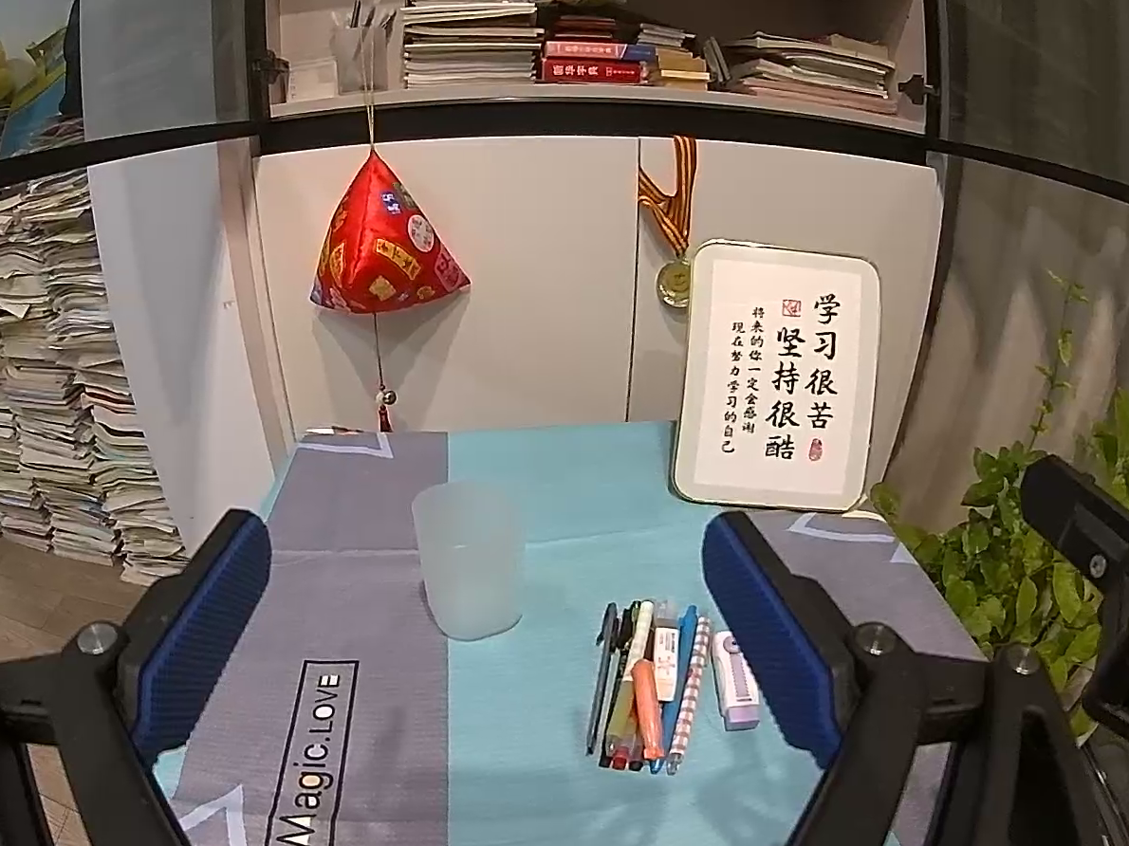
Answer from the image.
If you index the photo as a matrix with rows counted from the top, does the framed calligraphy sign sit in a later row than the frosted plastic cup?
No
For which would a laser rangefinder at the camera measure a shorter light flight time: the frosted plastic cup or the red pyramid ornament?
The frosted plastic cup
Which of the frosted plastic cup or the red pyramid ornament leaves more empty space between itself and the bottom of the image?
The red pyramid ornament
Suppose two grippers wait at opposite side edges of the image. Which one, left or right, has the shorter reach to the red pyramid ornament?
Left
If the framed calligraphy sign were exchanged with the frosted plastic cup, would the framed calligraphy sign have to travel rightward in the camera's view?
No
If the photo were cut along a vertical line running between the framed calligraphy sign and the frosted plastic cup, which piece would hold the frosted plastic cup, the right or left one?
Left
